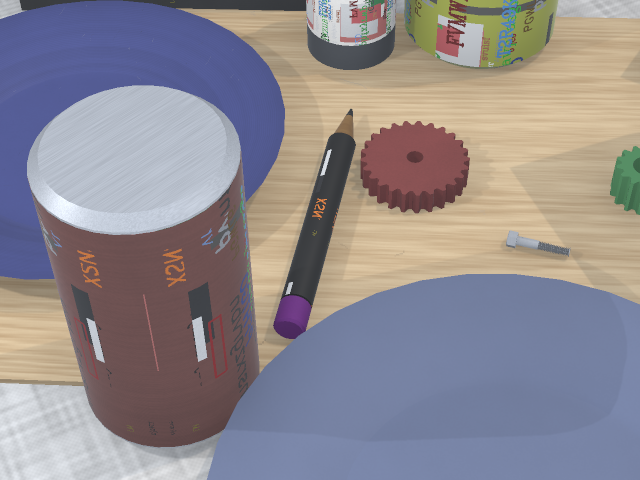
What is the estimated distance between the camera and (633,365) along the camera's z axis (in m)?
0.440

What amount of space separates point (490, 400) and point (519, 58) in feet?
0.657

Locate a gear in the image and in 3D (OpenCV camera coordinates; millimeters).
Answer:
(414, 166), at (41, -32, 515)

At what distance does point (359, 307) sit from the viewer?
0.457 metres

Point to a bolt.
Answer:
(533, 244)

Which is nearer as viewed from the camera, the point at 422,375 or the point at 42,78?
the point at 422,375

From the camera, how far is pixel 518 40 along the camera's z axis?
1.841 ft

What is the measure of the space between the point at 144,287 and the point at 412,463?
12.4 centimetres

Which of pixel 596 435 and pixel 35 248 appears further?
pixel 35 248

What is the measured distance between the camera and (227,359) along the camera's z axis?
40.6cm

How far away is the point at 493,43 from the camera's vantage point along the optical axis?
559mm

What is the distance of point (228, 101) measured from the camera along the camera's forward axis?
1.794 ft

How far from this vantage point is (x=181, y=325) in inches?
14.90

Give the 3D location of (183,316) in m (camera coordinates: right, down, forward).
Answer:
(-0.044, 0.024, 0.376)

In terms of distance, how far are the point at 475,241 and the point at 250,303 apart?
12.9 centimetres

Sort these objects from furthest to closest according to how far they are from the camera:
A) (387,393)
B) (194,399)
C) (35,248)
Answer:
(35,248) → (387,393) → (194,399)

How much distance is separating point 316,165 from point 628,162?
13.7 cm

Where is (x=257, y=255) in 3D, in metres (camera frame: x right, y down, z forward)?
(-0.026, 0.007, 0.496)

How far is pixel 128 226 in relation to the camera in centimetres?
34.3
